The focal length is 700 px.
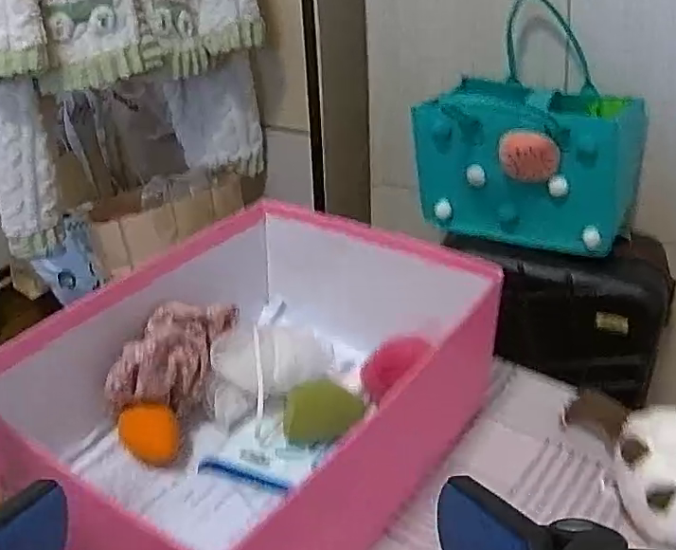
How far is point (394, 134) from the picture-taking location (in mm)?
1251

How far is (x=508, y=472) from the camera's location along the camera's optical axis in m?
0.45

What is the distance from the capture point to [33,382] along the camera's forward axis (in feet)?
1.31

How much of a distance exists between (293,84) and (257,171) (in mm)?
216

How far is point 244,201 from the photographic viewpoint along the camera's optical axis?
160.0 cm

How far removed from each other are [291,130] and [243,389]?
1.12 metres

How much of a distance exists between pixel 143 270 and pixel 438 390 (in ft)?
0.69

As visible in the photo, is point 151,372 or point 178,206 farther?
point 178,206

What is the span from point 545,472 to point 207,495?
0.733 ft

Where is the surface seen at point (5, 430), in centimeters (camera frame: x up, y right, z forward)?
(-7.6, -16.6, 32.0)

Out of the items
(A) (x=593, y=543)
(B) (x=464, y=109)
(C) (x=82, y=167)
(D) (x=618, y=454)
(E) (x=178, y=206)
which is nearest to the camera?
(A) (x=593, y=543)

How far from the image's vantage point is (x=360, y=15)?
130.1 cm

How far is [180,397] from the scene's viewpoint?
0.45 m

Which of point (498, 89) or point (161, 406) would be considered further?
point (498, 89)

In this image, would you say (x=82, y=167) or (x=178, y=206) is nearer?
(x=178, y=206)

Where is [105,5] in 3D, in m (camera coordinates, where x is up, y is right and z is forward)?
(0.464, -0.379, 1.091)

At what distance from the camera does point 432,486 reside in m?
0.44

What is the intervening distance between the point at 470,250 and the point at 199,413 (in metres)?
0.64

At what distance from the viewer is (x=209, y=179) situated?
4.691 feet

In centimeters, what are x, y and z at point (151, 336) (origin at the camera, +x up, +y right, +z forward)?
(-3.8, -11.8, 43.7)

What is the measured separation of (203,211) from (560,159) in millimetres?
757

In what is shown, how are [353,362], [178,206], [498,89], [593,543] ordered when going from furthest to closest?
[178,206]
[498,89]
[353,362]
[593,543]

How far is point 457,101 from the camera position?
95.7cm
